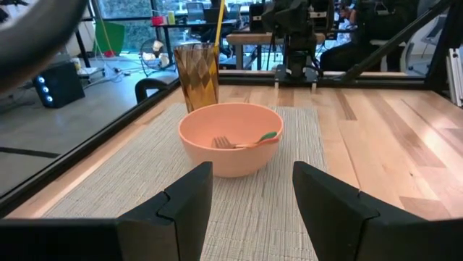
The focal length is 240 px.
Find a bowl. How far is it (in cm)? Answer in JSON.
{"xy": [231, 138], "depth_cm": 39.7}
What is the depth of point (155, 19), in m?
4.094
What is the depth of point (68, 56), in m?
3.232
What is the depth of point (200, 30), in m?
4.136
